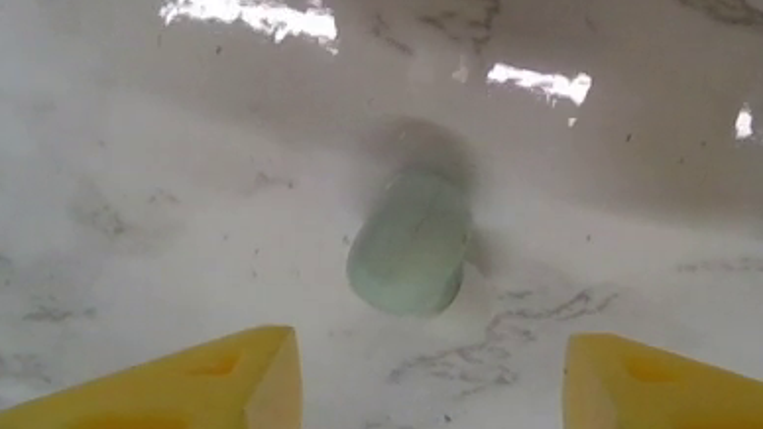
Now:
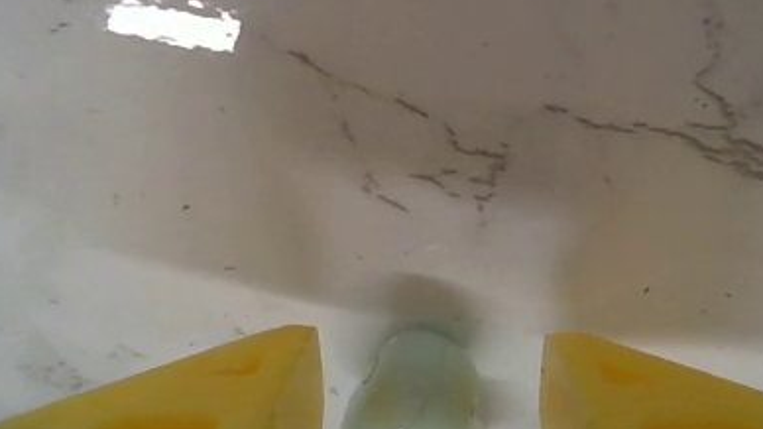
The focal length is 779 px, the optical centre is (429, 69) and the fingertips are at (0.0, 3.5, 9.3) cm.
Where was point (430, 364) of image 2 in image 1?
[428, 198]
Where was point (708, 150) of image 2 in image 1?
out of view
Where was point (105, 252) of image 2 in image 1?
[148, 95]
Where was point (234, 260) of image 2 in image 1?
[260, 102]
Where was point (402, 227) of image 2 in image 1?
[408, 70]
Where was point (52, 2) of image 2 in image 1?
out of view
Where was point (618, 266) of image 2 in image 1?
[602, 113]
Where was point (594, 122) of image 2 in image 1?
out of view
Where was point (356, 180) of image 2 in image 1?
[368, 22]
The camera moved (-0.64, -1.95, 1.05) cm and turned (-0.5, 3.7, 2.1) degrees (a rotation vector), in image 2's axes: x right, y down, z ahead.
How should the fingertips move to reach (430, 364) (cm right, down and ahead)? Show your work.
Same point in image 1: (428, 198)
Lens distortion: small
Corrected for the turn = (428, 198) rotated by (0.5, -3.7, -2.1) degrees = (382, 192)
Disparity in y = 192 - 364 = -172 px
Pixels from centre = 192 - 69 = 123 px
Depth = (focal length * move down - pixels from centre * move ahead) / disparity = (779 * (-1.95) - 123 * 1.05) / (-172) = (-1519.05 - 129.15) / (-172) = -1648.2 / (-172) = 9.6 cm
Right of the camera = (x - centre x) * depth / focal length = (430 - 429) * 9.6 / 779 = 0.0 cm
Down from the camera = (y - centre y) * depth / focal length = (364 - 69) * 9.6 / 779 = 3.6 cm
Offset = (right, down, depth) - fingertips = (0.0, 3.6, 9.6) - (0.0, 3.5, 9.3) = (0.0, 0.1, 0.3) cm
Between the fingers? yes
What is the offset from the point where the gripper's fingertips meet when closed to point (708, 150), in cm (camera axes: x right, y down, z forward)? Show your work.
Same point in image 1: out of view, so can't triangulate
Depth by eye ≈ 8.3 cm
Right of the camera = (x - centre x) * depth / focal length = (708 - 429) * 8.3 / 779 = 3.0 cm
Down from the camera = (y - centre y) * depth / focal length = (150 - 69) * 8.3 / 779 = 0.9 cm
Offset = (right, down, depth) - fingertips = (3.0, 0.9, 8.3) - (0.0, 3.5, 9.3) = (3.0, -2.6, -1.0) cm
Between the fingers? no
